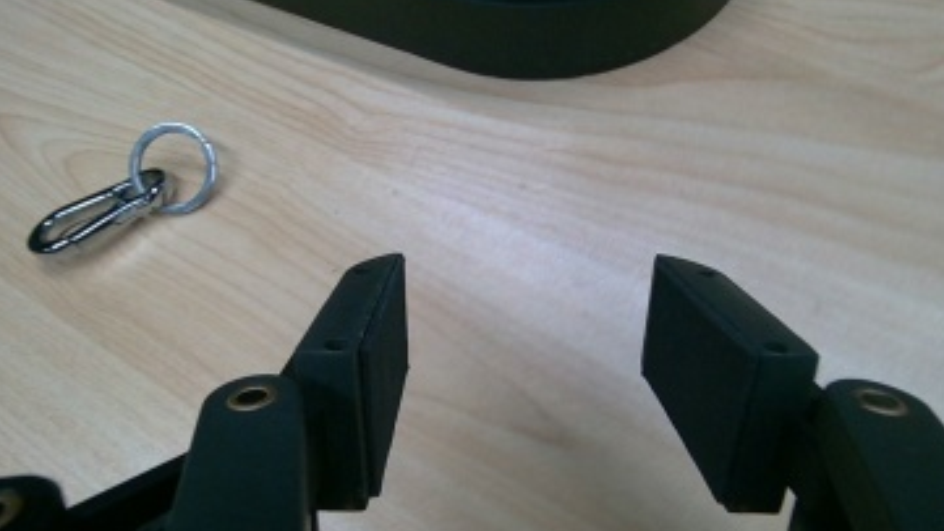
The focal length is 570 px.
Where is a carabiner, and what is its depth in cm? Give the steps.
Location: (95, 218)
Opposite edges: (30, 250), (170, 180)
Size in the image = √((170 − 30)² + (250 − 180)²) = 157 px
Real size ≈ 4.8 cm
Distance from the camera = focal length × real size / size in the image = 570 × 4.8 / 157 = 17.4 cm
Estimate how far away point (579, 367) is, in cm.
14.9
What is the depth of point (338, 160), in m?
0.189
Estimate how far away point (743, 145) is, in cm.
17.0
